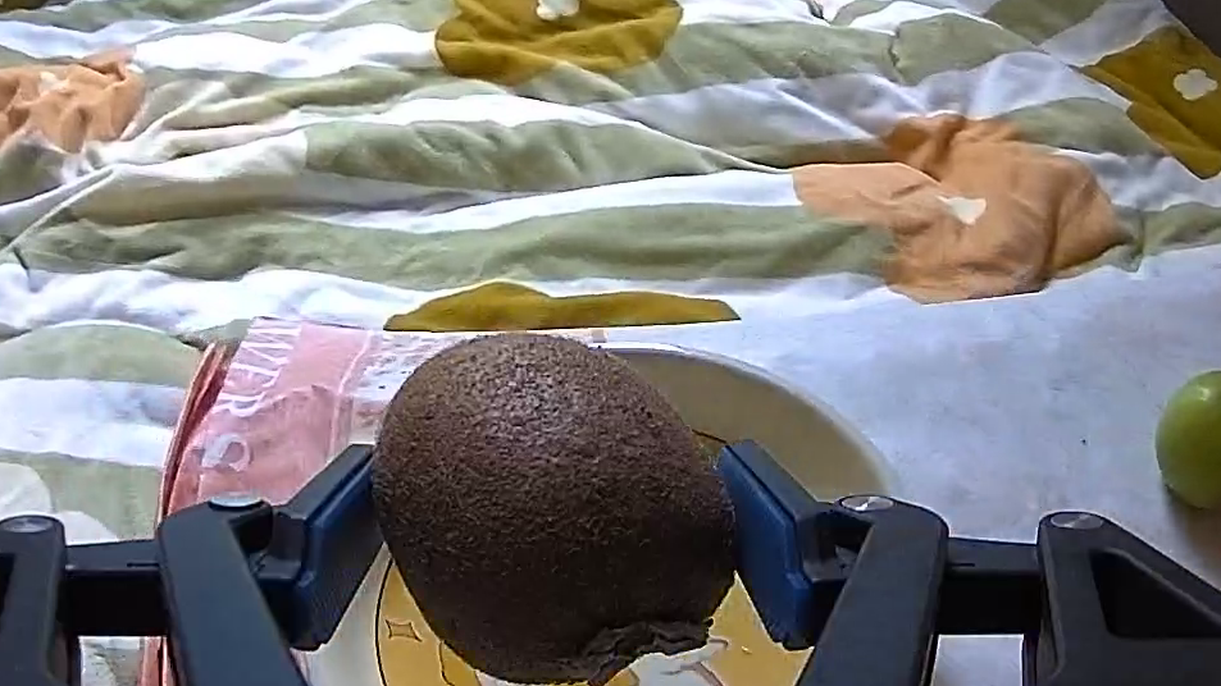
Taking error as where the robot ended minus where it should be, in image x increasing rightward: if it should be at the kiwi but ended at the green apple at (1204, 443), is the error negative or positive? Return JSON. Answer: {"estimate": "positive"}
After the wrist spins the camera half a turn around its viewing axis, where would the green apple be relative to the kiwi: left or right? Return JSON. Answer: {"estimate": "left"}
